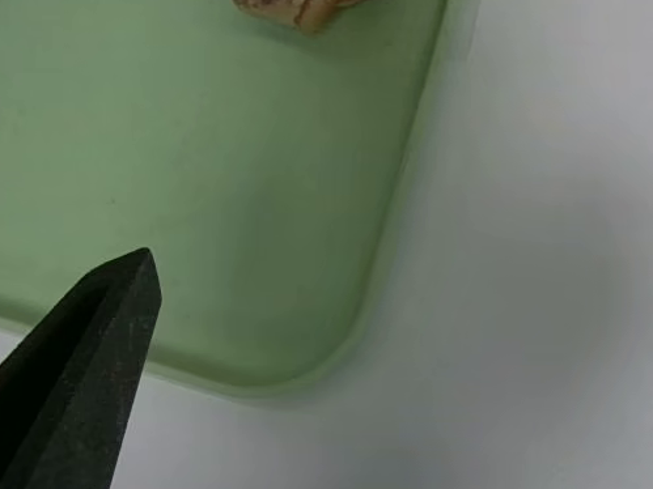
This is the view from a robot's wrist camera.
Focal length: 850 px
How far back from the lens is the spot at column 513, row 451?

Roughly 22.3 cm.

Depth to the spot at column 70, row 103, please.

Roughly 27.1 cm.

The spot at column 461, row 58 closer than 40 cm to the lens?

Yes.

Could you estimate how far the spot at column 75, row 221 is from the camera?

Roughly 26.4 cm.

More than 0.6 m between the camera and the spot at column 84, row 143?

No.

